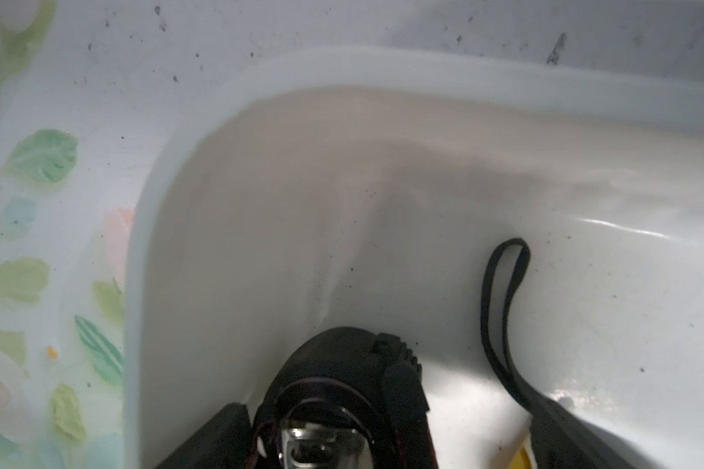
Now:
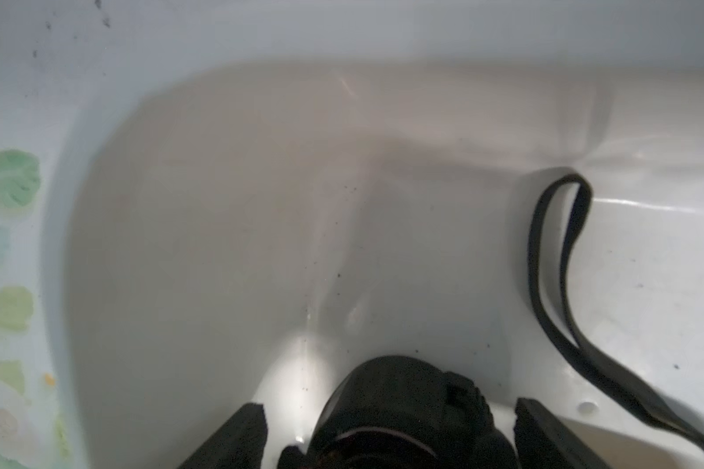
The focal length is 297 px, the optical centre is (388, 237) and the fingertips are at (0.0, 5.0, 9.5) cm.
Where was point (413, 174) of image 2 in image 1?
[426, 184]
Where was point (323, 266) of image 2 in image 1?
[337, 259]
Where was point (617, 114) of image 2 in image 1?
[596, 152]
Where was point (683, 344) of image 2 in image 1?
[647, 350]
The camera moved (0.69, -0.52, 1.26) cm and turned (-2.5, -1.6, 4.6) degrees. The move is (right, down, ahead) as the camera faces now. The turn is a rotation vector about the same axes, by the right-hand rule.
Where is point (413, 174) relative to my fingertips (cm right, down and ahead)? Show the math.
Match in image 1: (426, 184)
Lens distortion: small
Corrected for the turn = (426, 184) rotated by (2.5, 1.6, -4.6) degrees = (430, 167)
Parallax in x = 430 - 413 = 17 px
Pixels from centre = 430 - 388 = 42 px
Depth = (focal length · move right - pixels from centre · move ahead) / parallax = (297 · 0.69 - 42 · 1.26) / 17 = (204.93 - 52.92) / 17 = 152.01 / 17 = 8.9 cm
Right of the camera = (x - centre x) · depth / focal length = (413 - 388) · 8.9 / 297 = 0.7 cm
Down from the camera = (y - centre y) · depth / focal length = (174 - 237) · 8.9 / 297 = -1.9 cm
Offset = (right, down, depth) - fingertips = (0.7, -1.9, 8.9) - (0.0, 5.0, 9.5) = (0.7, -6.9, -0.6) cm
If I closed now, would that point be between the fingertips? no
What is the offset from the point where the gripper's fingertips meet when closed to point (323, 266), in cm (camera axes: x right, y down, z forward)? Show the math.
Match in image 1: (337, 259)
Lens distortion: small
Corrected for the turn = (337, 259) rotated by (2.5, 1.6, -4.6) degrees = (347, 250)
Parallax in x = 347 - 323 = 24 px
Pixels from centre = 347 - 388 = -41 px
Depth = (focal length · move right - pixels from centre · move ahead) / parallax = (297 · 0.69 - (-41) · 1.26) / 24 = (204.93 - (-51.66)) / 24 = 256.59 / 24 = 10.7 cm
Right of the camera = (x - centre x) · depth / focal length = (323 - 388) · 10.7 / 297 = -2.3 cm
Down from the camera = (y - centre y) · depth / focal length = (266 - 237) · 10.7 / 297 = 1.0 cm
Offset = (right, down, depth) - fingertips = (-2.3, 1.0, 10.7) - (0.0, 5.0, 9.5) = (-2.3, -4.0, 1.2) cm
If I closed now, would that point be between the fingertips? no
